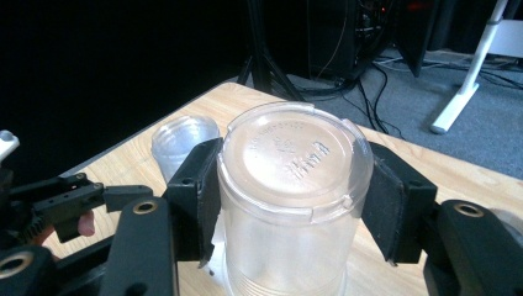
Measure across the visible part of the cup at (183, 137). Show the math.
True span: about 4.7 cm
Endpoints: (157, 161), (205, 117)
Span in the image = sqrt((205 - 157)^2 + (161 - 117)^2) = 65 px
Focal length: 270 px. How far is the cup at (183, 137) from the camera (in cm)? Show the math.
Depth = focal length * true span / span in the image = 270 * 4.7 / 65 = 19.5 cm
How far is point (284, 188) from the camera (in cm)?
7.8
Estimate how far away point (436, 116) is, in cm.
136.4
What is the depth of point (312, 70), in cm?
163.8
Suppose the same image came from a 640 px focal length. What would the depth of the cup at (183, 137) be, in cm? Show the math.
Depth = focal length * true span / span in the image = 640 * 4.7 / 65 = 46.3 cm
